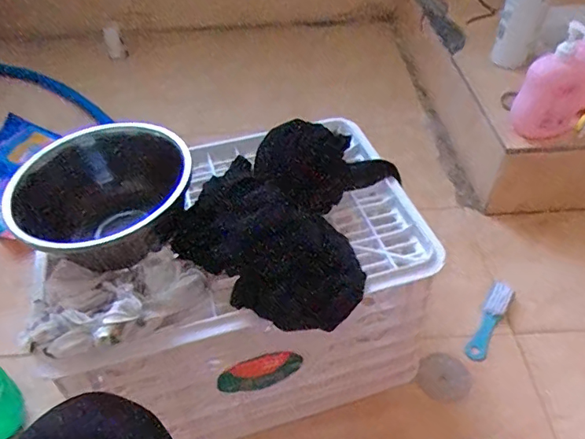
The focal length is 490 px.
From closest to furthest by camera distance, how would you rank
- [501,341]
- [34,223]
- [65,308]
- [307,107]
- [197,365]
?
[65,308] → [197,365] → [34,223] → [501,341] → [307,107]

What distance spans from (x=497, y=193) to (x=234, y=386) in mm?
658

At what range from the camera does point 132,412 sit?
33.3 cm

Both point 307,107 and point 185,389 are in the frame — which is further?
point 307,107

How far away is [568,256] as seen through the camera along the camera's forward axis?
946 millimetres

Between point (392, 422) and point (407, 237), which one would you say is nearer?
point (407, 237)

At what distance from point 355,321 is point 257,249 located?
156mm

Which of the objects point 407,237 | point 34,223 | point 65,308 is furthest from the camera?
point 34,223

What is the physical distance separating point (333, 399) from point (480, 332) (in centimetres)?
27.1

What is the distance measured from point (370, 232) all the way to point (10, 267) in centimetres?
73.9

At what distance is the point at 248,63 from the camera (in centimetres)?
118.0

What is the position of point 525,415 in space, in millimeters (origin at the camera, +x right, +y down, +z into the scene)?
(341, 286, 721)

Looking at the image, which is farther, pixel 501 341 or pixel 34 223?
pixel 501 341

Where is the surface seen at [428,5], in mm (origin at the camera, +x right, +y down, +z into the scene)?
(394, -619, 1422)

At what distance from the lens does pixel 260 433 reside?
2.312ft

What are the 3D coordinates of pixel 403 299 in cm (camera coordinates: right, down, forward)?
(13.7, 9.8, 60.6)

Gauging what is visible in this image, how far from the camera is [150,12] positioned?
0.806 m

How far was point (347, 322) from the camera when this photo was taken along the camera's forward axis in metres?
0.606

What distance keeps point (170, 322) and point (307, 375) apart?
0.750 ft

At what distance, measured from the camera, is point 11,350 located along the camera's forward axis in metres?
0.795

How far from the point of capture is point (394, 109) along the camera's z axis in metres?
1.314

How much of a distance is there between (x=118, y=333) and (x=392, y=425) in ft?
1.538

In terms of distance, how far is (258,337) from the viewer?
56.1 centimetres
